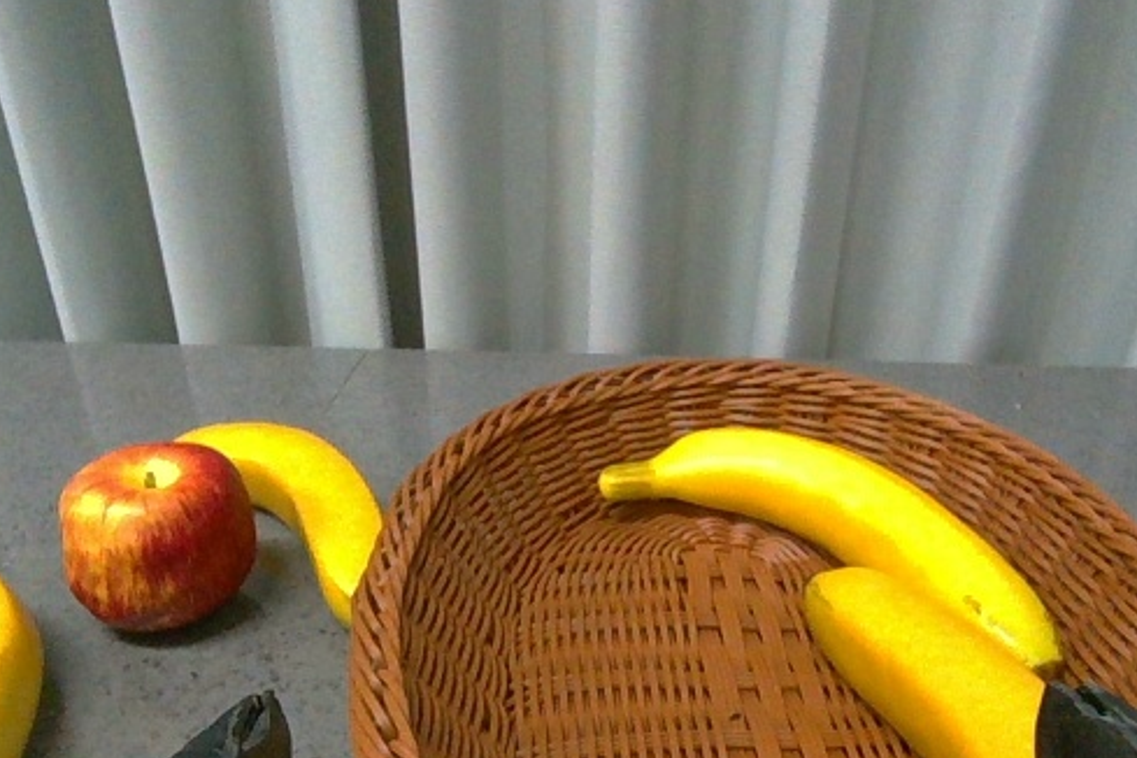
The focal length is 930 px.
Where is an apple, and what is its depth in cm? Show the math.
Position in the image: (156, 515)
Edges: (148, 445), (168, 628)
Span in the image = √((168 − 148)² + (628 − 445)²) = 184 px
Real span ≈ 7.2 cm
Distance from the camera = focal length × real span ÷ span in the image = 930 × 7.2 ÷ 184 = 36.4 cm
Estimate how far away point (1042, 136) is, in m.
0.573
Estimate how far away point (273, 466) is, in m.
0.414
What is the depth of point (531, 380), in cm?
59.6
